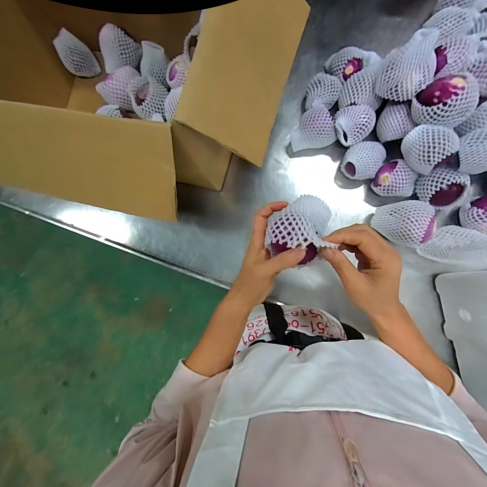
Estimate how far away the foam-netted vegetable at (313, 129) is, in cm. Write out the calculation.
Edges: (290, 135), (336, 135)
True size ~ 10.4 cm
Size in pixels = 336 - 290 = 46 px
Focal length ~ 230 px
Depth = focal length * true size / size in pixels = 230 * 10.4 / 46 = 52.0 cm
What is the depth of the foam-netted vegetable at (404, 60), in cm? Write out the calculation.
Edges: (375, 88), (439, 33)
True size ~ 16.0 cm
Size in pixels = sqrt((439 - 375)**2 + (88 - 33)**2) = 84 px
Depth = focal length * true size / size in pixels = 230 * 16.0 / 84 = 43.8 cm
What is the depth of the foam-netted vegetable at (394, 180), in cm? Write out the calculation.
Edges: (371, 180), (416, 180)
True size ~ 9.3 cm
Size in pixels = 416 - 371 = 45 px
Depth = focal length * true size / size in pixels = 230 * 9.3 / 45 = 47.5 cm
